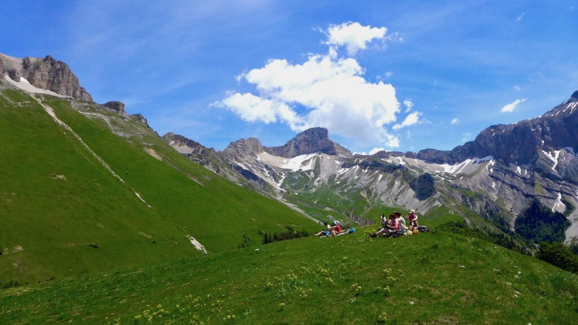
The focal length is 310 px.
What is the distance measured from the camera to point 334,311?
1630 cm

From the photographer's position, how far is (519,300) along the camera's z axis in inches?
598

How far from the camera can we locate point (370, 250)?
28.9 meters

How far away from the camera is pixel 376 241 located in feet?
108

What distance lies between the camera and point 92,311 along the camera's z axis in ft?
82.9

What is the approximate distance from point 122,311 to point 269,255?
16209 mm

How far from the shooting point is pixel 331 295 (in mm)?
18781

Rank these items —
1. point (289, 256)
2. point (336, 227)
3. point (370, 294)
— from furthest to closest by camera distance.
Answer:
point (336, 227) > point (289, 256) > point (370, 294)

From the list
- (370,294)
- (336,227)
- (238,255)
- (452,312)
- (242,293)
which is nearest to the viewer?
(452,312)

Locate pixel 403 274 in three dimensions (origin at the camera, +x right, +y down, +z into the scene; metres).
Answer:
(7.54, 7.36, 20.11)

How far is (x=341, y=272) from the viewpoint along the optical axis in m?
23.3

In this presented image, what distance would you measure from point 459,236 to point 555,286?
12.6m

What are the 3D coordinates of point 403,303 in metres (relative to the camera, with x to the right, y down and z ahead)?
(5.96, 7.33, 15.88)

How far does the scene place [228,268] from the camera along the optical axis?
111ft

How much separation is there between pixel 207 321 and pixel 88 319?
11.8 metres

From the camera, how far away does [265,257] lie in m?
35.4

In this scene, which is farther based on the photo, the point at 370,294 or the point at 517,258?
the point at 517,258

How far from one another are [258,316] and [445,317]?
387 inches

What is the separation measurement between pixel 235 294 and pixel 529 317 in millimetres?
17718

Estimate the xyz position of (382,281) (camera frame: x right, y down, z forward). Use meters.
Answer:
(5.98, 7.56, 19.48)

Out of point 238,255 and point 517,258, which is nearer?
point 517,258

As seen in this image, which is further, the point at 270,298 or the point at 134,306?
the point at 134,306

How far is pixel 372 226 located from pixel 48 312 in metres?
41.8
